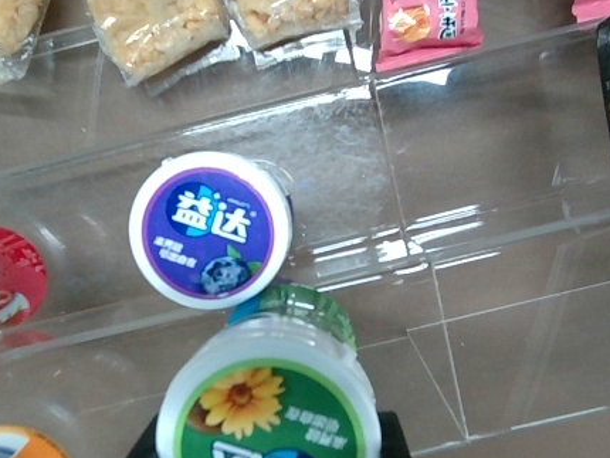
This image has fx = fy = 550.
The camera depth at the blue-lidded canister located at 212,230 is 18.4cm.
From the blue-lidded canister located at 212,230 to pixel 501,21 it is 25.6cm.
In camera coordinates, pixel 81,322 has a depth of 33.5cm.
Relative to the camera, pixel 267,104 sits at a depth of 34.9cm.
